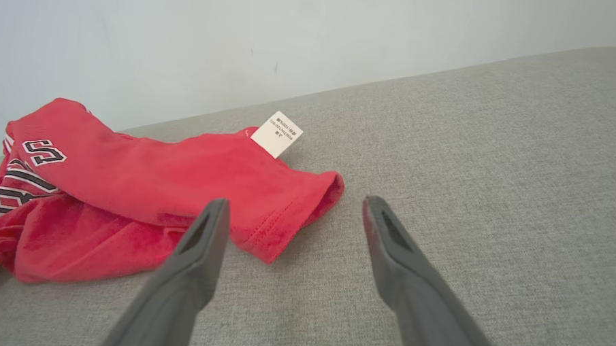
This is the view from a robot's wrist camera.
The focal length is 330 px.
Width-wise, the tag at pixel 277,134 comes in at 3.0 cm.
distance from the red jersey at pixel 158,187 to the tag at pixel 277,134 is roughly 9.0 cm
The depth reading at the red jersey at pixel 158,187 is 21.5 cm.
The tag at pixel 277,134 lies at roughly 24.7 cm from the camera.
